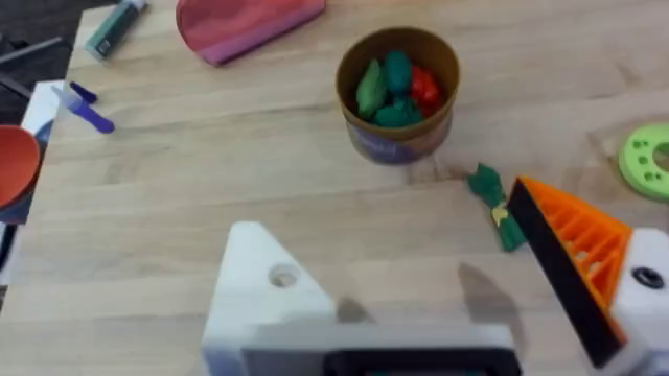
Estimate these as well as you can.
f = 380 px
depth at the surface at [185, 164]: 57.7 cm.
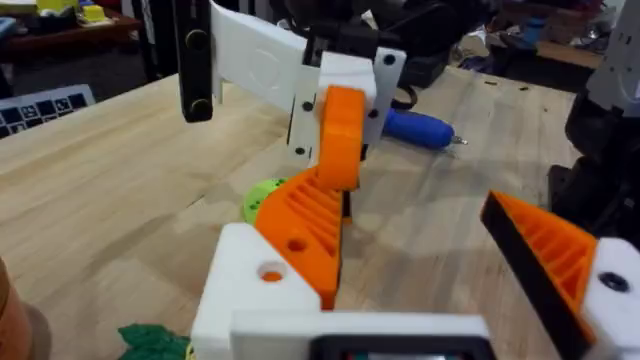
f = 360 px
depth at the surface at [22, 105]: 128.5 cm.
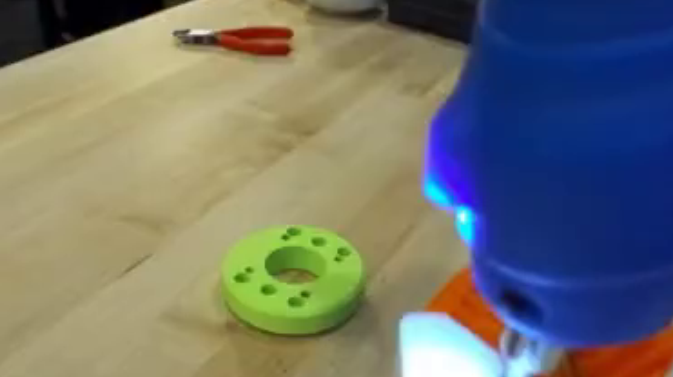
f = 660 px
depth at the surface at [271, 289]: 39.7 cm.
